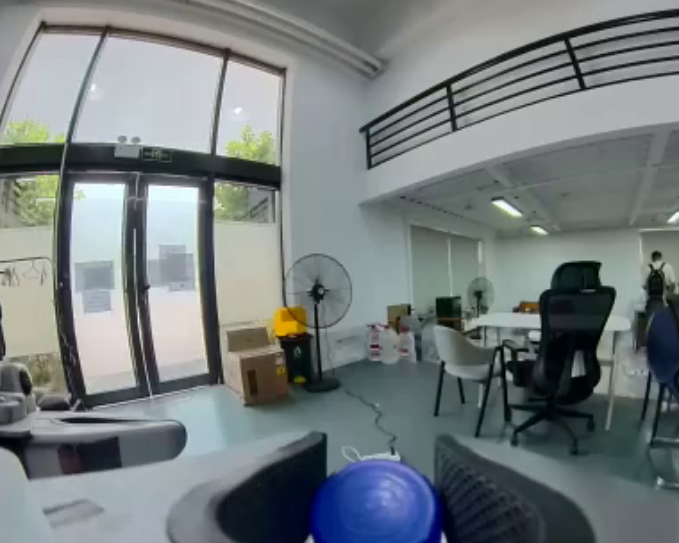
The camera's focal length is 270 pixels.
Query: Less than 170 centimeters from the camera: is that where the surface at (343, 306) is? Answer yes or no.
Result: No
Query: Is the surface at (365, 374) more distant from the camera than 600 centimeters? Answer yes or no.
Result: No
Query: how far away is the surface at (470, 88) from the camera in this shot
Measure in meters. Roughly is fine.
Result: 2.82 meters
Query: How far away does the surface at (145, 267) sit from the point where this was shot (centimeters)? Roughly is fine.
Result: 277 centimeters
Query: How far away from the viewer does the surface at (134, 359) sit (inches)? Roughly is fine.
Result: 101 inches
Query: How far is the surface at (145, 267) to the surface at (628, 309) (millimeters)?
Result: 8734 millimeters
